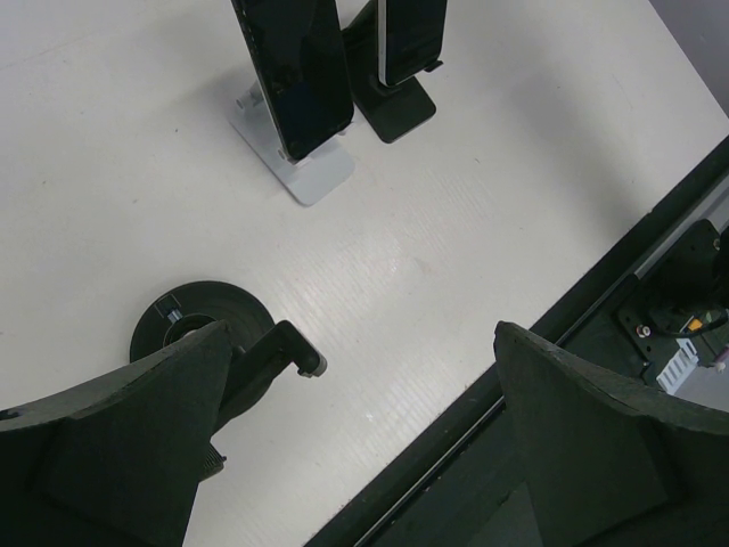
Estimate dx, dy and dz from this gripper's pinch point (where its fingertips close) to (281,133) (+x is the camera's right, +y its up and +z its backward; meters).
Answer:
(-0.062, 0.126, -0.180)

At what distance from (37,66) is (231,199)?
183 mm

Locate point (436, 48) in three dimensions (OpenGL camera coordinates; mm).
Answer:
(62, 207, -396)

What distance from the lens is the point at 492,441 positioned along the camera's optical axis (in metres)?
0.418

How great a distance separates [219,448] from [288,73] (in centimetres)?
28.4

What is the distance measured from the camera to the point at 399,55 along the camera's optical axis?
14.58 inches

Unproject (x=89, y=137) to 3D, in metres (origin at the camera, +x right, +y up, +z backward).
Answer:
(-0.225, 0.116, -0.358)

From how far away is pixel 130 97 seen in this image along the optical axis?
0.372 metres

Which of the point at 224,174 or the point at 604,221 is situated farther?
the point at 604,221

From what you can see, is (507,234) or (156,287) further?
(507,234)

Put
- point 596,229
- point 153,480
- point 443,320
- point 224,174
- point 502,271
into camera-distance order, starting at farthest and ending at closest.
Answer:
point 596,229 → point 502,271 → point 443,320 → point 224,174 → point 153,480

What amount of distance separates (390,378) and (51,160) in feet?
1.080

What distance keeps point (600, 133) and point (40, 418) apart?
0.593 meters

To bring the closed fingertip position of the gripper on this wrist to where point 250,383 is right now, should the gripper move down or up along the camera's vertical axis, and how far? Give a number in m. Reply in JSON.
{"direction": "down", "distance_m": 0.024}

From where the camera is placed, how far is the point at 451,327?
42.6 cm

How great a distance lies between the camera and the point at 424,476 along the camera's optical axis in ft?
1.309

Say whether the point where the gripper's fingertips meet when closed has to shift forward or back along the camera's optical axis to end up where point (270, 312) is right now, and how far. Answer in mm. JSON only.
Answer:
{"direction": "forward", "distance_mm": 229}

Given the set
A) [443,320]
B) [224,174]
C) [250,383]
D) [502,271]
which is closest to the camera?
[250,383]

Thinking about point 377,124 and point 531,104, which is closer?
point 377,124

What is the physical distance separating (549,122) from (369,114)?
0.217 m

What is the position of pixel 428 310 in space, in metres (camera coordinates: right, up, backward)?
(0.058, -0.028, -0.422)

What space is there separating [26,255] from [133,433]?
325 mm

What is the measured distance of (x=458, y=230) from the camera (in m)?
0.445

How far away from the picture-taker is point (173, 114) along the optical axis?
381 mm

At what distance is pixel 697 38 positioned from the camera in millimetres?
593

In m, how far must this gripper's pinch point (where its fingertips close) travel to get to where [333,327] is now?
0.246

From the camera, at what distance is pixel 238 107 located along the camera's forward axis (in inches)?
15.47
